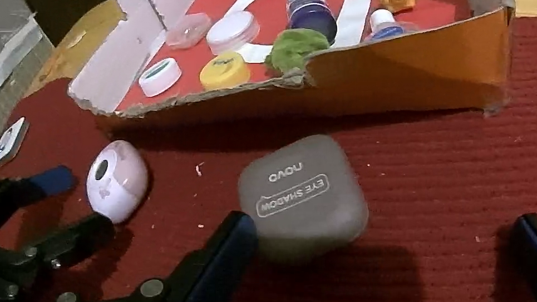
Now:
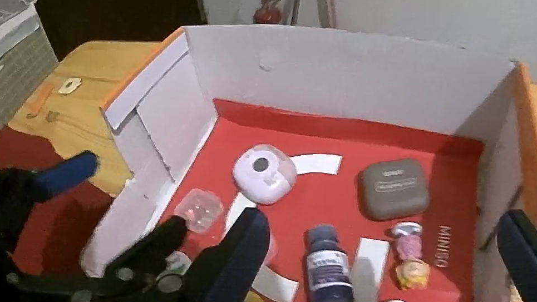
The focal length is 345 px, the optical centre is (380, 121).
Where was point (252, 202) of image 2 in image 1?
[239, 12]
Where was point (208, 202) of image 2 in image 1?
[197, 22]
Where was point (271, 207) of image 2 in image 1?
[256, 6]
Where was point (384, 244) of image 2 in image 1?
out of view
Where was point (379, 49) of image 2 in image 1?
out of view
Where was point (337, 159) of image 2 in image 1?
out of view
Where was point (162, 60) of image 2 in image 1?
out of view
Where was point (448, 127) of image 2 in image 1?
out of view
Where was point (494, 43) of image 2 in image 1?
out of view
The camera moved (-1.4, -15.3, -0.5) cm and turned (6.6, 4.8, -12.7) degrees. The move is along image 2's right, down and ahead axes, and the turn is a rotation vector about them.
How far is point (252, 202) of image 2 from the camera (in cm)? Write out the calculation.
Match in image 1: (239, 12)
Lens distortion: too large to triangulate
Estimated depth ≈ 26.2 cm
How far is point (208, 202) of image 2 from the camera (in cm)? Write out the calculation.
Match in image 1: (197, 22)
Lens distortion: too large to triangulate
Estimated depth ≈ 24.5 cm
